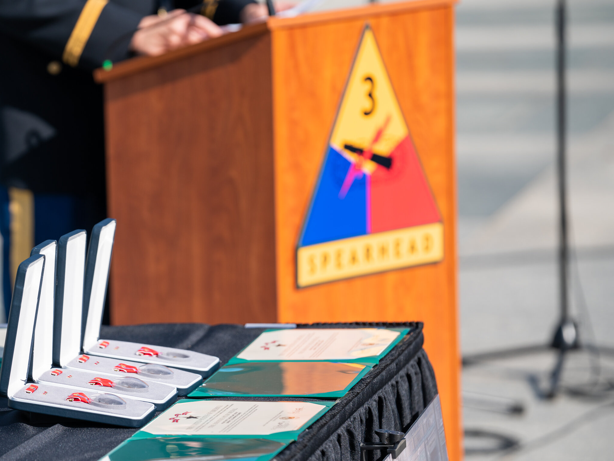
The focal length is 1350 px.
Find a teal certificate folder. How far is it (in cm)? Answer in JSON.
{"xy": [210, 438], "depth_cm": 150.3}
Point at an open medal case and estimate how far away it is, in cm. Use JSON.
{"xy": [73, 334], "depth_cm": 174.0}
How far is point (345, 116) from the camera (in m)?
2.322
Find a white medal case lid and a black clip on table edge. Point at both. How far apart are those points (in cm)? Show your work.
White medal case lid: pixel (20, 326), depth ≈ 158.5 cm
Black clip on table edge: pixel (385, 444), depth ≈ 165.5 cm
Gap in the image plane ≈ 46.1 cm
Depth gap = 165.5 - 158.5 = 7.0 cm
Straight-line distance = √(gap in the image plane² + depth gap²) = √(46.1² + 7.0²) = 46.6 cm
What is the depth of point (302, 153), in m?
2.279
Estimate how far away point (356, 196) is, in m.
2.343
